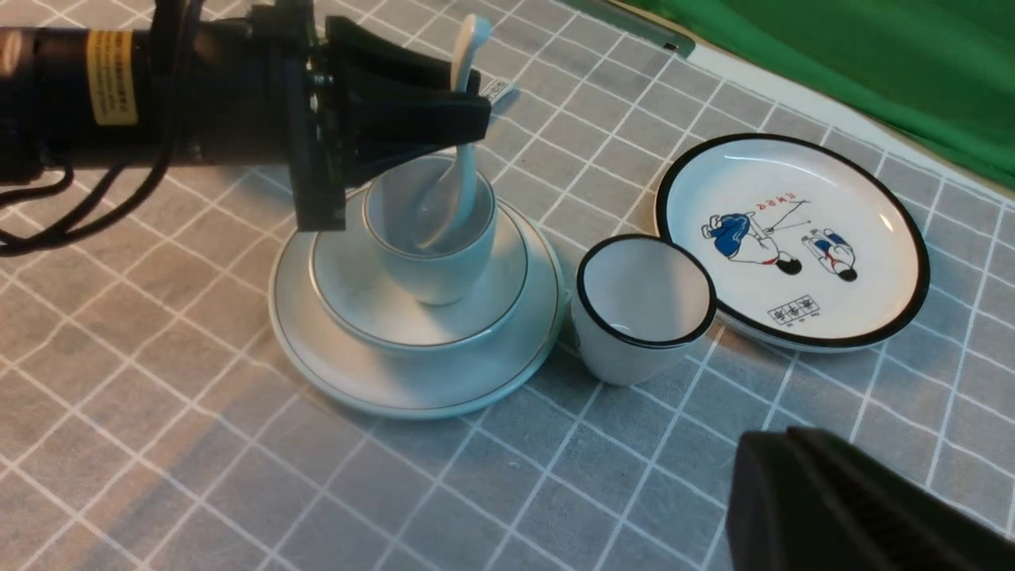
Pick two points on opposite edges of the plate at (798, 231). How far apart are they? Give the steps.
Real size ≈ 18.7 cm
Opposite edges: (717, 139), (876, 343)
Size in the image = √((876 - 717)² + (343 - 139)²) = 259 px
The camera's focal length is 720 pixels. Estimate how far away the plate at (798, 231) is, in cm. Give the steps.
Depth = focal length · real size / size in the image = 720 · 18.7 / 259 = 52.0 cm
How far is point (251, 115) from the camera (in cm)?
30.2
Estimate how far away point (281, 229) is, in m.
0.48
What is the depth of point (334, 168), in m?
0.30
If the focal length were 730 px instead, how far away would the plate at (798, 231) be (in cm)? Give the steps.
Depth = focal length · real size / size in the image = 730 · 18.7 / 259 = 52.7 cm
